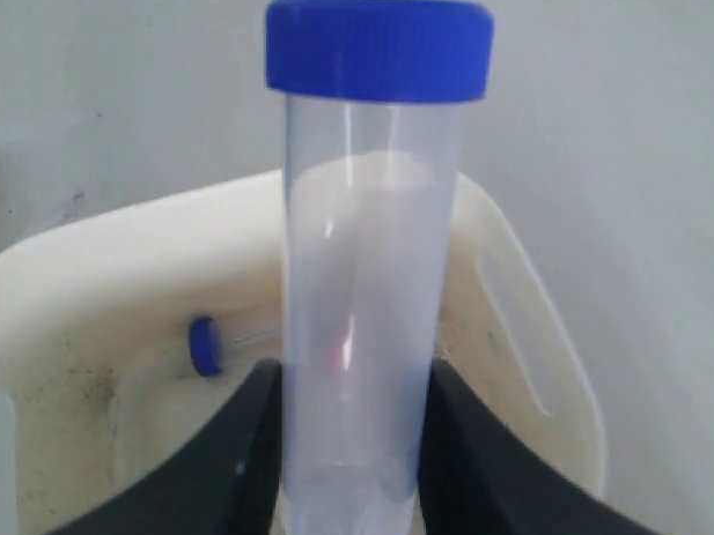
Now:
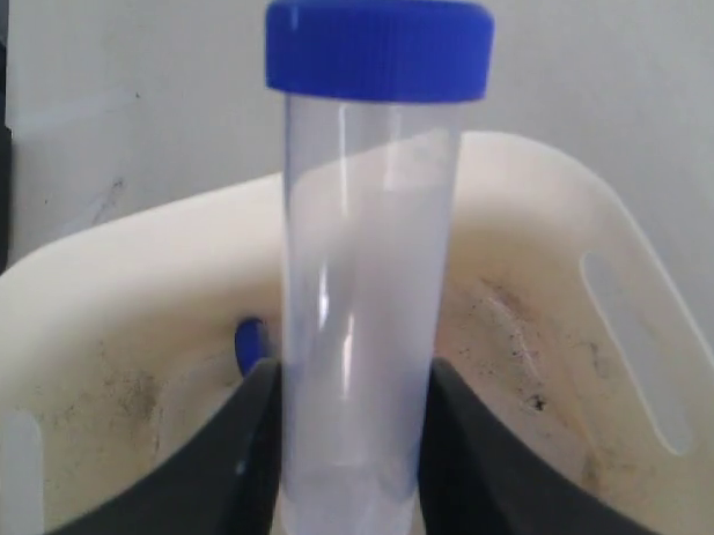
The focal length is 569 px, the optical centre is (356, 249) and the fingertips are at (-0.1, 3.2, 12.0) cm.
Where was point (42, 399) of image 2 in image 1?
[16, 380]
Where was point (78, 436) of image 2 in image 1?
[45, 416]
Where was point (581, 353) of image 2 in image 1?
[482, 341]
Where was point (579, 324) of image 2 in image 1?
[479, 316]
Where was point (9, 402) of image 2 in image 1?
out of view
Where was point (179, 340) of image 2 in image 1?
[138, 336]
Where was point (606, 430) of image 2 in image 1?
[503, 406]
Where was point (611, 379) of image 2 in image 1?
[503, 359]
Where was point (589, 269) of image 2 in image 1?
[483, 267]
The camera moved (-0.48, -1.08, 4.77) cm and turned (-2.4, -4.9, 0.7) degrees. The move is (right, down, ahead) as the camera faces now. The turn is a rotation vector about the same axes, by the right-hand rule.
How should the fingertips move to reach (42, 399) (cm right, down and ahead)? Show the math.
In image 1: (16, 380)
Lens distortion: small
With the camera's turn undone = (16, 380) rotated by (2.4, 4.9, -0.7) degrees = (83, 353)
Shift in y = 353 - 399 = -46 px
Pixels from centre = 353 - 249 = 104 px
Depth = (focal length · move down - pixels from centre · move ahead) / shift = (569 · (-1.08) - 104 · 4.77) / (-46) = (-614.52 - 496.08) / (-46) = -1110.6 / (-46) = 24.1 cm
Right of the camera ≈ -13.1 cm
Down from the camera ≈ 6.3 cm
Offset = (right, down, depth) - fingertips = (-13.1, 6.3, 24.1) - (-0.1, 3.2, 12.0) = (-13.0, 3.1, 12.1) cm
Between the fingers? no
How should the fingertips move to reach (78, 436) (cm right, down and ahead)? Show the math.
In image 1: (45, 416)
Lens distortion: small
With the camera's turn undone = (45, 416) rotated by (2.4, 4.9, -0.7) degrees = (110, 387)
Shift in y = 387 - 436 = -49 px
Pixels from centre = 387 - 249 = 138 px
Depth = (focal length · move down - pixels from centre · move ahead) / shift = (569 · (-1.08) - 138 · 4.77) / (-49) = (-614.52 - 658.26) / (-49) = -1272.78 / (-49) = 26.0 cm
Right of the camera ≈ -12.5 cm
Down from the camera ≈ 8.4 cm
Offset = (right, down, depth) - fingertips = (-12.5, 8.4, 26.0) - (-0.1, 3.2, 12.0) = (-12.4, 5.2, 14.0) cm
Between the fingers? no
